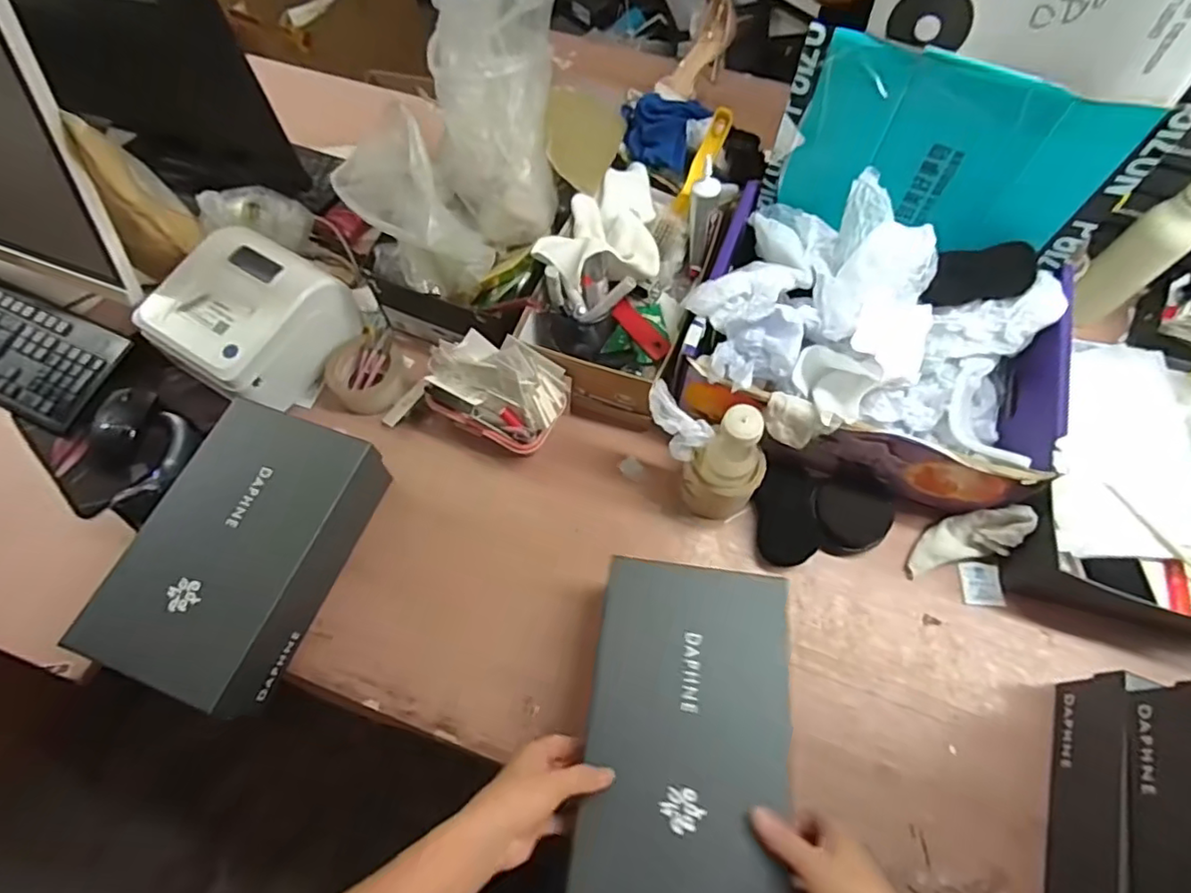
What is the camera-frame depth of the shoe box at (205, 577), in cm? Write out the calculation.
Edge pixels: (303, 418), (150, 688)
Physical size parallel to the image plane ≈ 34.4 cm
Size in pixels = √((303 - 150)² + (688 - 418)²) = 310 px
Focal length ≈ 600 px
Distance = focal length × physical size / size in pixels = 600 × 34.4 / 310 = 66.6 cm
